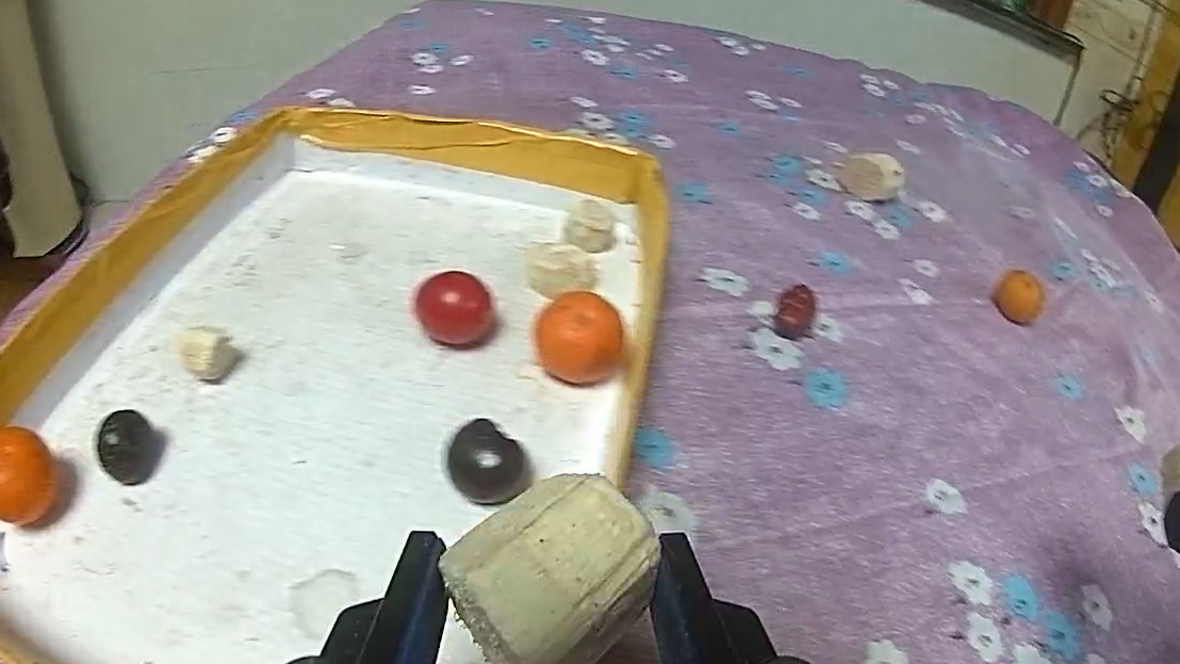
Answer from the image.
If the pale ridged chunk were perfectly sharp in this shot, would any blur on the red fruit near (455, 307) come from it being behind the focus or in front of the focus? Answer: behind the focus
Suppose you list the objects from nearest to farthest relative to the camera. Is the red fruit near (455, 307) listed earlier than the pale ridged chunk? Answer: no
